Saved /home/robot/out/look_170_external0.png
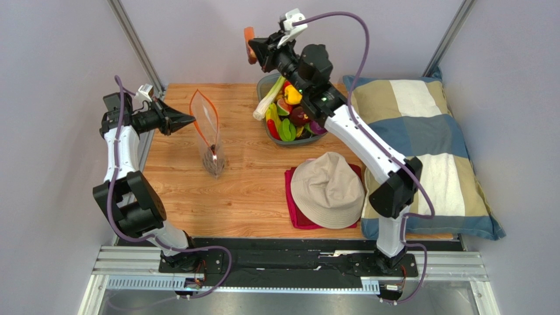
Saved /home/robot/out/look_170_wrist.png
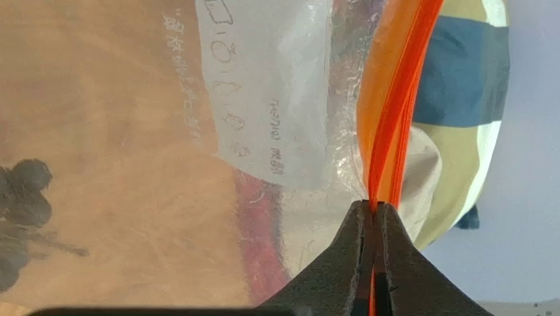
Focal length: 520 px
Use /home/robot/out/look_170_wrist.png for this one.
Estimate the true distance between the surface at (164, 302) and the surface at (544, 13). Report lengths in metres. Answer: 0.77 metres or so.
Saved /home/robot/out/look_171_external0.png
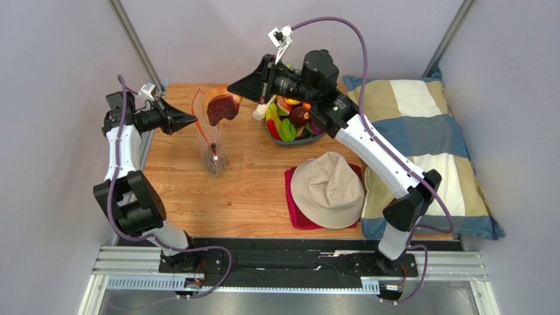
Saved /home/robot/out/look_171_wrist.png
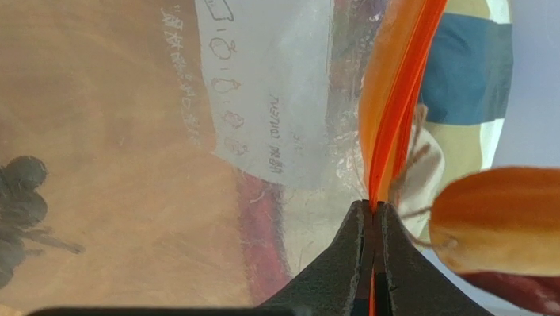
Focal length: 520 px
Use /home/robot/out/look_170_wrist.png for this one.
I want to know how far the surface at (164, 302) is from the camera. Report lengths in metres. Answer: Somewhere near 0.46 metres.
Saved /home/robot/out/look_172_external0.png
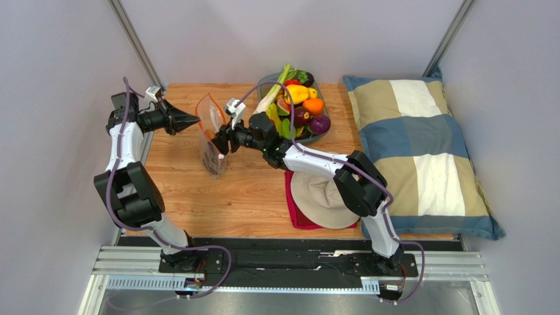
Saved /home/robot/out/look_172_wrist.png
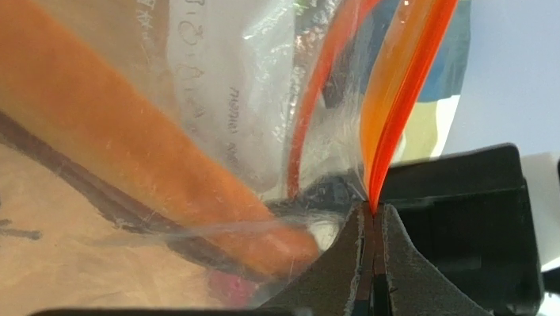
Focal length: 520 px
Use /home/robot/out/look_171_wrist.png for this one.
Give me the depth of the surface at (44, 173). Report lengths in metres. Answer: Its depth is about 0.36 metres.
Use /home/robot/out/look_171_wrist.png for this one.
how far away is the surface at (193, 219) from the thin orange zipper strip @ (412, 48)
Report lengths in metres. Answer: Close to 0.39 metres.
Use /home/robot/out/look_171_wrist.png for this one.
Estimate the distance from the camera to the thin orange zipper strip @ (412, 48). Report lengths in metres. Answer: Roughly 0.11 metres.
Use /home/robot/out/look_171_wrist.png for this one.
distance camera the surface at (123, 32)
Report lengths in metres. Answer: Estimated at 0.39 metres.
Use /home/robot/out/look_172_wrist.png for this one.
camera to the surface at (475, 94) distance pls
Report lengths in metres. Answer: 0.92 metres or so.
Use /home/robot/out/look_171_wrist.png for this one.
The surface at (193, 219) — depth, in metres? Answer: It's roughly 0.48 metres from the lens.
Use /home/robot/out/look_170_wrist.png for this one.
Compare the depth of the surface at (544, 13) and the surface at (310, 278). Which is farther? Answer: The surface at (544, 13) is more distant.
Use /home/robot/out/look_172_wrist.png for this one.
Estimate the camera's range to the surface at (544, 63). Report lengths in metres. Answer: I'd estimate 0.85 metres.
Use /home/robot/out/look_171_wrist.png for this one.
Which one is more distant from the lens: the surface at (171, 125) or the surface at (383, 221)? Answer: Looks like the surface at (171, 125).
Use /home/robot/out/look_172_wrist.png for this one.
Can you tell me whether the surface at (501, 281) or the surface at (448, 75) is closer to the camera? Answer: The surface at (501, 281) is closer to the camera.
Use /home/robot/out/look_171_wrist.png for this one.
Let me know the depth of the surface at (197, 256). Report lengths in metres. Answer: Roughly 0.49 metres from the viewpoint.
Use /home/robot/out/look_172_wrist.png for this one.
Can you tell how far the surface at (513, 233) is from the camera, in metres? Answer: Depth: 0.22 metres.
